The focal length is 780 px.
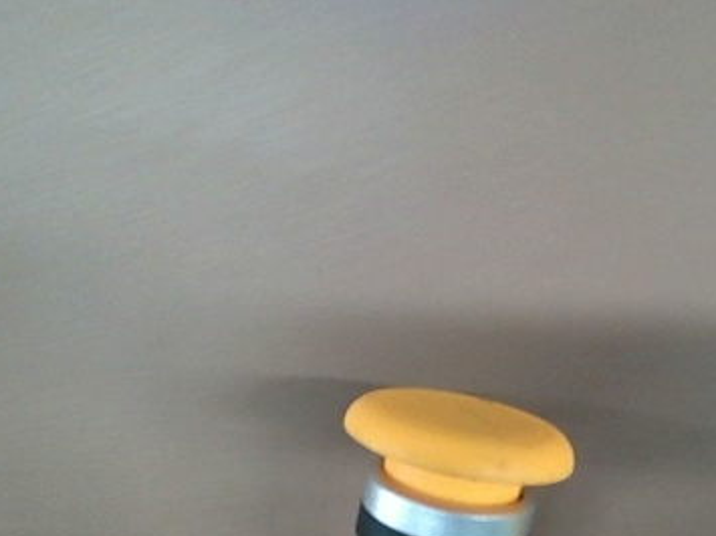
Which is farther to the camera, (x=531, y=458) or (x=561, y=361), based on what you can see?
(x=561, y=361)

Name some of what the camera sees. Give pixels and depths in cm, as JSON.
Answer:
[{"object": "yellow button", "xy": [454, 476], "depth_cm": 11.4}]

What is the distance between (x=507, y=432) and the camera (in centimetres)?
12.2

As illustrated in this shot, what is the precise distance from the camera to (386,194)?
0.530 ft

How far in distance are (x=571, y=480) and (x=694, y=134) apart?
0.076m

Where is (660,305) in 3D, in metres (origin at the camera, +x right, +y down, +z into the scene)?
(0.063, 0.007, 0.156)

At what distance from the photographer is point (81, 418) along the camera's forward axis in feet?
0.555

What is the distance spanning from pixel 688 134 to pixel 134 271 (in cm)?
11.6

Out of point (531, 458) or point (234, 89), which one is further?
point (234, 89)

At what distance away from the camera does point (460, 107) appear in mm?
160

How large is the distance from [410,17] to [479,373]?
0.073m

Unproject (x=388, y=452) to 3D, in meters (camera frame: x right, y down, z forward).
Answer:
(0.005, 0.028, 0.118)

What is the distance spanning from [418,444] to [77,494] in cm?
9.0

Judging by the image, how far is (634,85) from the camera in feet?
0.511

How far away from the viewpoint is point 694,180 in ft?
0.507

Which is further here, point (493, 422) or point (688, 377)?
point (688, 377)

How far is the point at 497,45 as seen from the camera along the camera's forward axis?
0.520ft

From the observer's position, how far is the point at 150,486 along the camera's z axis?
0.168 metres
